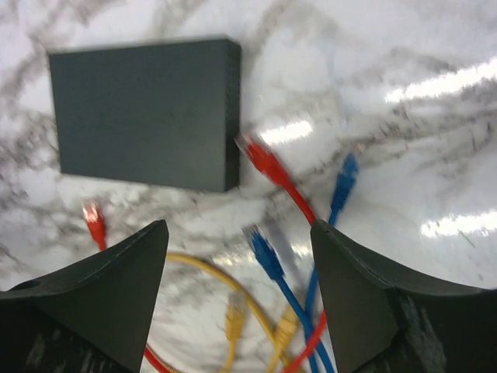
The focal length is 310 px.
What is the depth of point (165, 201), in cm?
25.5
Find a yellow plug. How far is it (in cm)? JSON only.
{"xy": [237, 310], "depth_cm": 24.3}
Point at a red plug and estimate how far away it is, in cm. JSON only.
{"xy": [94, 217], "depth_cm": 28.6}
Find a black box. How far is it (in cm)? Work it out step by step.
Location: (147, 114)
Edge pixels: (145, 46), (145, 183)
Apparent span = 183 - 46 = 137 px
Real span ~ 9.5 cm
Distance = focal length * real span / apparent span = 310 * 9.5 / 137 = 21.5 cm
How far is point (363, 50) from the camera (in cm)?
17.9
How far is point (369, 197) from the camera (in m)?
0.194
